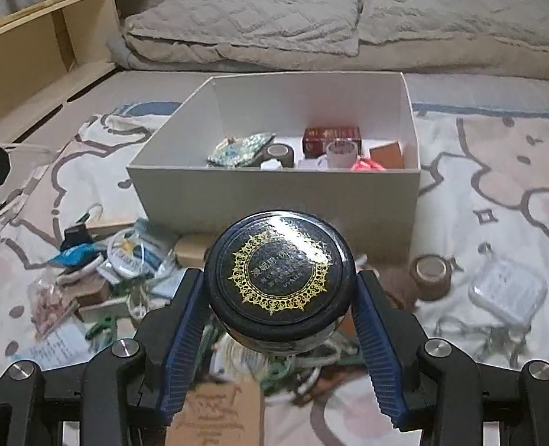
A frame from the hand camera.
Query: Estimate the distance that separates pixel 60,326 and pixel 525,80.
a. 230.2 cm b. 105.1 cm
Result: b
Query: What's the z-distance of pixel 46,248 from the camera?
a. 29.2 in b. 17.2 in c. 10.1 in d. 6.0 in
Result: b
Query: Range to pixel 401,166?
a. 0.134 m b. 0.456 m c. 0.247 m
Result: b
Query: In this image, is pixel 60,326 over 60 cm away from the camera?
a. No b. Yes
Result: a
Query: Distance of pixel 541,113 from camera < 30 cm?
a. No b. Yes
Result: a
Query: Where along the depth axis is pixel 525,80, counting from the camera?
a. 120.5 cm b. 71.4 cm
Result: b
